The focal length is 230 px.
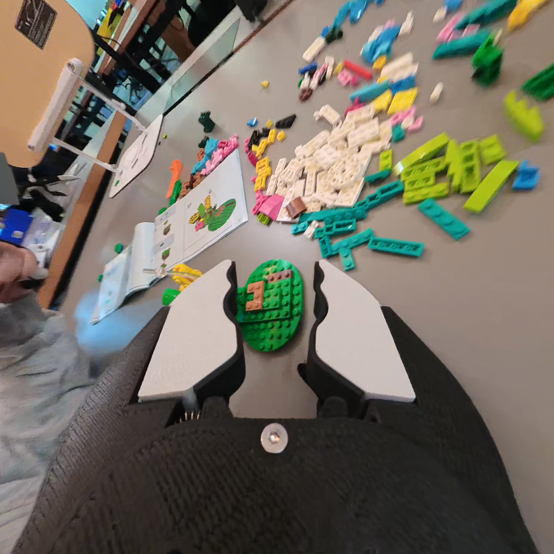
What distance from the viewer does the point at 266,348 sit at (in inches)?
7.22

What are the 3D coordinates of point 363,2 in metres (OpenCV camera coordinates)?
(0.089, -0.282, 0.239)

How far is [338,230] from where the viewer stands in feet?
0.576

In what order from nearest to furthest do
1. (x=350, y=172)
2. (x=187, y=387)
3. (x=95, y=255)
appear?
(x=187, y=387), (x=350, y=172), (x=95, y=255)

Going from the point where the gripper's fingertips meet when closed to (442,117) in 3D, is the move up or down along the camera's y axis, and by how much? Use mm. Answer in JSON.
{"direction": "up", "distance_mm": 102}

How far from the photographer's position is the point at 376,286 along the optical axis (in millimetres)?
153

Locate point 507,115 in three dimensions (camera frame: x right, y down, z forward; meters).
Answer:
(0.136, -0.096, 0.137)

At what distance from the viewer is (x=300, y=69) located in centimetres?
27.1

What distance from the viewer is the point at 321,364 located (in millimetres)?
70

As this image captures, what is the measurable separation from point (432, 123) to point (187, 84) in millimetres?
592

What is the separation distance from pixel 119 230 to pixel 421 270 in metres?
0.581

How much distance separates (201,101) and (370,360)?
0.550 m

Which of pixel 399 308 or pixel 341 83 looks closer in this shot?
pixel 399 308

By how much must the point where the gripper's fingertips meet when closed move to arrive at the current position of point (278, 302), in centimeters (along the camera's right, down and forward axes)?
(0.2, 2.9, 3.8)

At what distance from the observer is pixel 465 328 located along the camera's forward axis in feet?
0.396

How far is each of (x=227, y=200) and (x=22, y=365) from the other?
0.319 metres

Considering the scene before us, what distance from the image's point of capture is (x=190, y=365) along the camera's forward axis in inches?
2.73

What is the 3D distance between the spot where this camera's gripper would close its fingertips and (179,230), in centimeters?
24.7

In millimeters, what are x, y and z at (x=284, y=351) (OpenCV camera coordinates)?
(6, 57, 180)

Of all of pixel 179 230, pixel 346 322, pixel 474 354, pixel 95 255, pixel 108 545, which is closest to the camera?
pixel 108 545

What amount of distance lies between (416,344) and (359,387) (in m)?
0.028

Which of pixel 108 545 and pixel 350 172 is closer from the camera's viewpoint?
pixel 108 545

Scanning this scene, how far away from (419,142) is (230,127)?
0.278m

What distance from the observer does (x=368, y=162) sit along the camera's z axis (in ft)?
0.597

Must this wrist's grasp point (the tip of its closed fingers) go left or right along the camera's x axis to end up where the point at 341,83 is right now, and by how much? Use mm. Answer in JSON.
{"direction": "right", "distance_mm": 64}

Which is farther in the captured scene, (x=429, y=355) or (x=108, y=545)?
(x=429, y=355)

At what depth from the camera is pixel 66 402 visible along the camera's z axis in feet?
0.979
